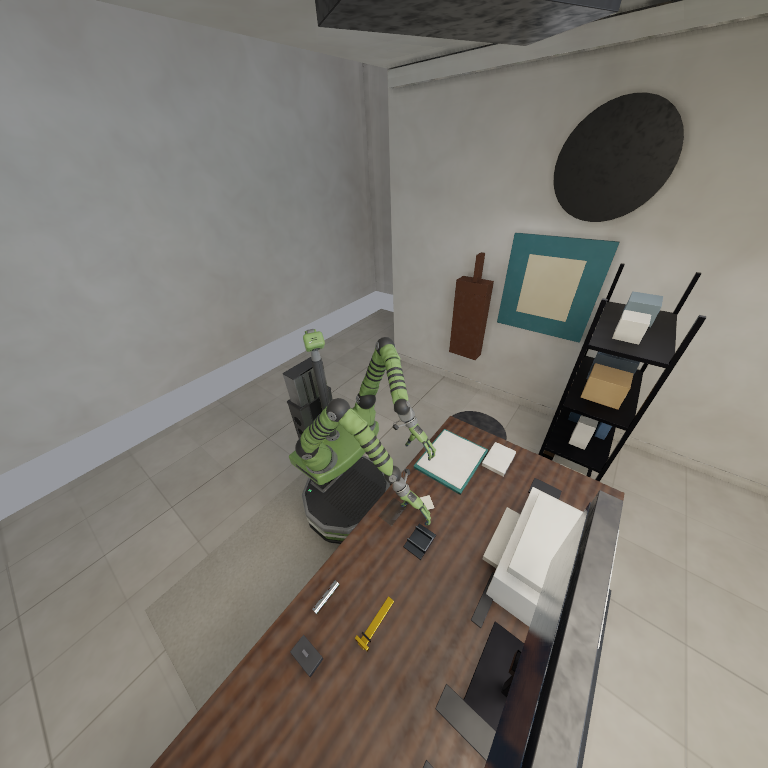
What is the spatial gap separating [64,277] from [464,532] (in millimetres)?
3742

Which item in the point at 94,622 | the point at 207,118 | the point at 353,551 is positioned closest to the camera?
the point at 353,551

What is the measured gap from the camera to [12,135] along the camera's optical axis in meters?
2.172

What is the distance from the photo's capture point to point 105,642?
1726mm

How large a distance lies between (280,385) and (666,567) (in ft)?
12.060

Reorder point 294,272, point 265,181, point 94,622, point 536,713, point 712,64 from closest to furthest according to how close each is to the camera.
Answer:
point 536,713 < point 712,64 < point 94,622 < point 265,181 < point 294,272

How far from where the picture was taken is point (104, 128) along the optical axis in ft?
8.208

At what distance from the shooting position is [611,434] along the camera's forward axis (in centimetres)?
216.5

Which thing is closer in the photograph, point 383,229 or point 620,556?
point 620,556

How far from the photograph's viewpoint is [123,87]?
2506 millimetres

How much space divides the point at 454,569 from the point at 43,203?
153.04 inches

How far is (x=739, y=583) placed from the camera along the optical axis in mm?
1820

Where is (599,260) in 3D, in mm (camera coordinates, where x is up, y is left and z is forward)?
(877, -1531, 2135)

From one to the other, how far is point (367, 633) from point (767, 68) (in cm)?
304.7

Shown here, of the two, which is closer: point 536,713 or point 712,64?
point 536,713

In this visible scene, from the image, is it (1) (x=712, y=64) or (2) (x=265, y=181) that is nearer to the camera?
(1) (x=712, y=64)

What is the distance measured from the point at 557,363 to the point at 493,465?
162.1 centimetres

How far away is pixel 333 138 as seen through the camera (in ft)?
13.634

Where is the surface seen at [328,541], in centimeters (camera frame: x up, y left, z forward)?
(-106.4, 37.5, 203.2)

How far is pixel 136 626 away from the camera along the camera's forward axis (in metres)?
1.780

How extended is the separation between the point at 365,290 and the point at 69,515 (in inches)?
193.17

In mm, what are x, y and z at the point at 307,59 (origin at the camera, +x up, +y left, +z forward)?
(3828, 902, 3546)

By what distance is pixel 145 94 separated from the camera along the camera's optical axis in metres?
2.618
